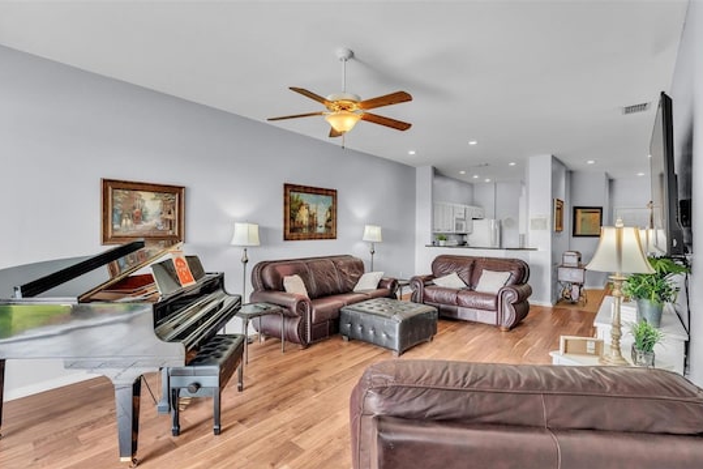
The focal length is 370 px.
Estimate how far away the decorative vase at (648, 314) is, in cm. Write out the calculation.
Opposite edges: (654, 300), (654, 327)
True span ≈ 17.2 cm
Apparent span = 327 - 300 = 27 px
Distance from the camera = focal length × true span / apparent span = 370 × 17.2 / 27 = 235.7 cm
